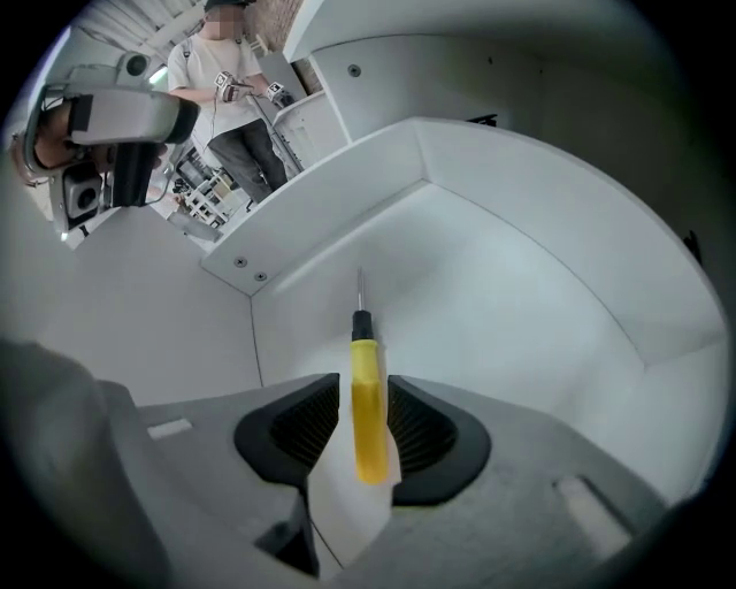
the drawer near 519,229 depth from viewpoint	12.4 centimeters
distance camera to pixel 280,301	19.7 centimeters
foreground pick, pixel 346,324 vs pixel 409,162	Pixel 346,324
farther target (pixel 330,255, pixel 389,276)	Pixel 330,255
